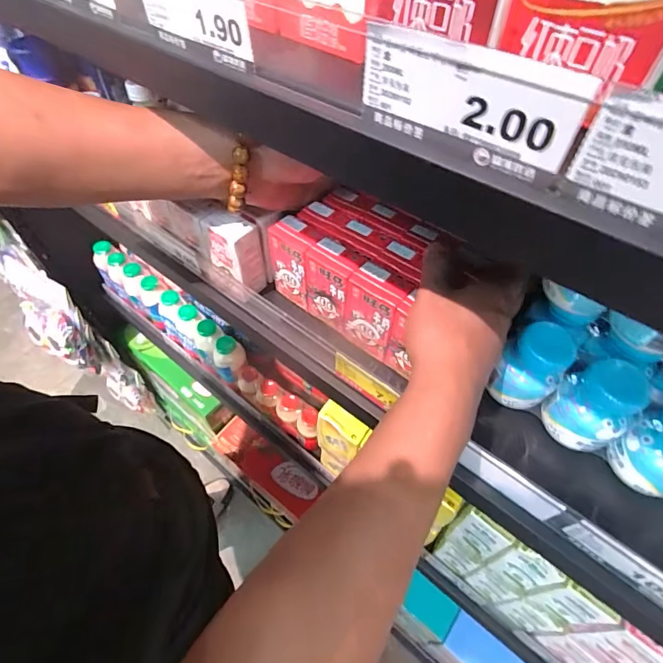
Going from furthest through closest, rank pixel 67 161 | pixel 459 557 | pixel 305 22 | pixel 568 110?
pixel 459 557 > pixel 67 161 > pixel 305 22 > pixel 568 110

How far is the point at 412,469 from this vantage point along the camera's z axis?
22.5 cm

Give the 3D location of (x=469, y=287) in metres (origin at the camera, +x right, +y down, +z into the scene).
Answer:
(0.098, -0.031, 0.286)

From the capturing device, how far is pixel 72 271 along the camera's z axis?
92.9 cm

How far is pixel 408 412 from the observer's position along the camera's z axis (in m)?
0.25

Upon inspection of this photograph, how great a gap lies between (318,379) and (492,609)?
42.3cm

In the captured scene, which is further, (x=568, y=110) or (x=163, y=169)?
(x=163, y=169)

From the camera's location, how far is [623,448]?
1.039 feet

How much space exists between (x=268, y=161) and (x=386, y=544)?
0.29 meters

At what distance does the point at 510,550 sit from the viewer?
0.42 meters

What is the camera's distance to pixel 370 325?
14.63 inches

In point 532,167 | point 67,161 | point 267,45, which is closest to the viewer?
point 532,167

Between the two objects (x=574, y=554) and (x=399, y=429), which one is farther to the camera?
(x=574, y=554)

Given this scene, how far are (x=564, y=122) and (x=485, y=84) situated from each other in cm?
3.2

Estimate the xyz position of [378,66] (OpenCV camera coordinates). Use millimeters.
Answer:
(20, -112, 171)

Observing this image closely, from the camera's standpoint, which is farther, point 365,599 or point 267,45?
point 267,45

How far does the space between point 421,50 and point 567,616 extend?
52.2 centimetres

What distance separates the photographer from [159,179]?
1.067ft

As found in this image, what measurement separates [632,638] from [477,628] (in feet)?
1.62

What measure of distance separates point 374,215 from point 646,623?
0.39 metres

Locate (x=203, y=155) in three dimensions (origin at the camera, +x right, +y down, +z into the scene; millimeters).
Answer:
(-103, -142, 327)

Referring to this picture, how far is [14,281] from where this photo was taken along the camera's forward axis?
0.93 metres

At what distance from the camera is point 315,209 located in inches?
16.03
